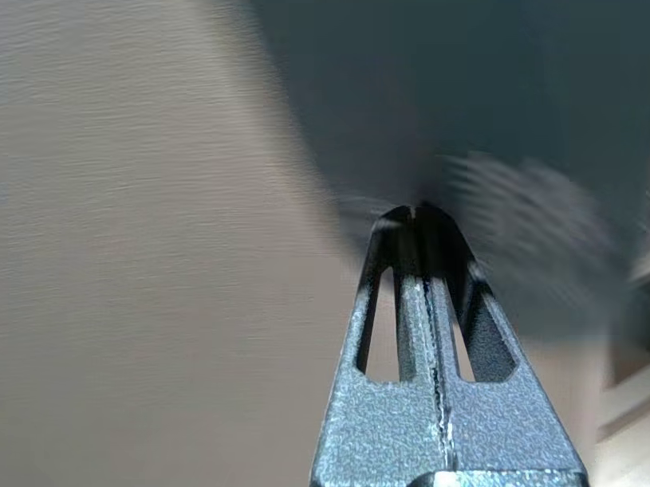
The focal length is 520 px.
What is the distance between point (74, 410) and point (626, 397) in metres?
1.012

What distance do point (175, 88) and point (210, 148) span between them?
0.069 ft

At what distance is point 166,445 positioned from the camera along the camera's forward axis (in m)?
0.234

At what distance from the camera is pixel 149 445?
23.1 centimetres

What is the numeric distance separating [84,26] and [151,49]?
0.054 feet

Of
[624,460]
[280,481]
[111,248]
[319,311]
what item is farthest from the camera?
[624,460]

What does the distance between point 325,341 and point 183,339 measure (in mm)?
61

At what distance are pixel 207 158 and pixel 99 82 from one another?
0.037m

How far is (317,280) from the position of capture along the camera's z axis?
21.0 centimetres

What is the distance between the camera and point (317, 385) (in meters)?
0.244

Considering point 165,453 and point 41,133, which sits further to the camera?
point 165,453

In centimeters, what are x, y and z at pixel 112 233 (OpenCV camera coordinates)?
(-6.9, -0.3, 17.3)

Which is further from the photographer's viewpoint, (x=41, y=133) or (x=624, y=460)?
(x=624, y=460)

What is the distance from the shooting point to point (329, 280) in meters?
0.212

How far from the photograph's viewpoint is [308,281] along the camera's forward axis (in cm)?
20.9

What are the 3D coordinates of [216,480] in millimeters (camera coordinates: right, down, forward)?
(-53, 116, 257)

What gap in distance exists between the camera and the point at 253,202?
0.182 meters

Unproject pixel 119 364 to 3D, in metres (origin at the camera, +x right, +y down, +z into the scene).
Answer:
(-0.078, 0.046, 0.203)

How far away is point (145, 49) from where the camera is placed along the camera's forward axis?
0.480 feet

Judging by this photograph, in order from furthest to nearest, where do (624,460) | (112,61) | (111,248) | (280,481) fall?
(624,460), (280,481), (111,248), (112,61)

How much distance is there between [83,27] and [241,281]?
0.321ft

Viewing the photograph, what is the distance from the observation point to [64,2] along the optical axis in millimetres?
135

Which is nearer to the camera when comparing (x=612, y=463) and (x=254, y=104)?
(x=254, y=104)
